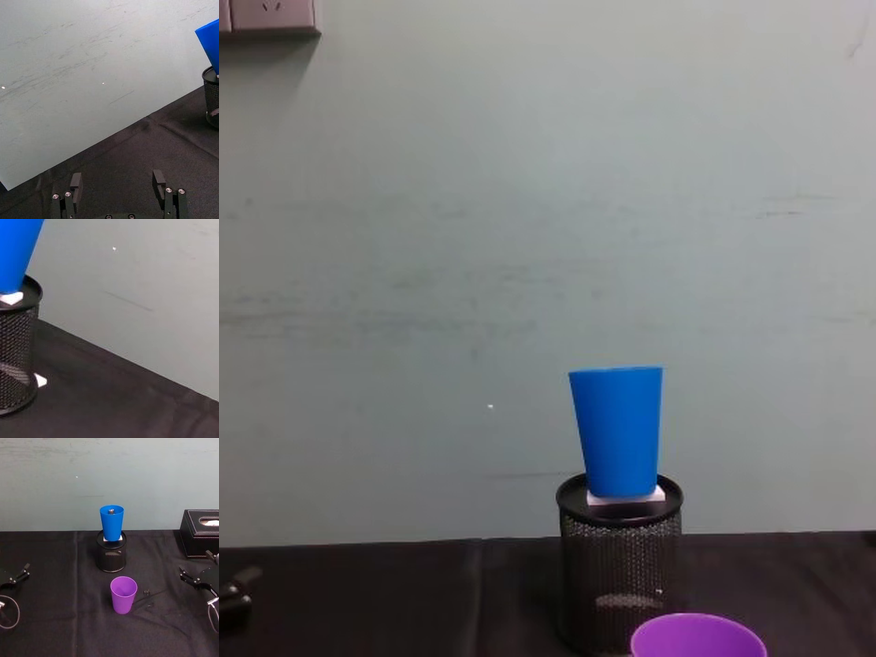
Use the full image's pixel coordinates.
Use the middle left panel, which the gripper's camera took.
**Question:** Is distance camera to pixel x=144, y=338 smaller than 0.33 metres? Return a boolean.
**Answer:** false

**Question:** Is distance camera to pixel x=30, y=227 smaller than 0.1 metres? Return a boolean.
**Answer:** false

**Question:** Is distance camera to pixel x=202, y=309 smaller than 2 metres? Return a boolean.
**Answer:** true

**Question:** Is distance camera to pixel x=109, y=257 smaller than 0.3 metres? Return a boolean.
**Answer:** false

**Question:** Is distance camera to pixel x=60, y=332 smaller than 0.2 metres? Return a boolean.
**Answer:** false

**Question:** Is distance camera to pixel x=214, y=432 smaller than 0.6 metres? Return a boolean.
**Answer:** true

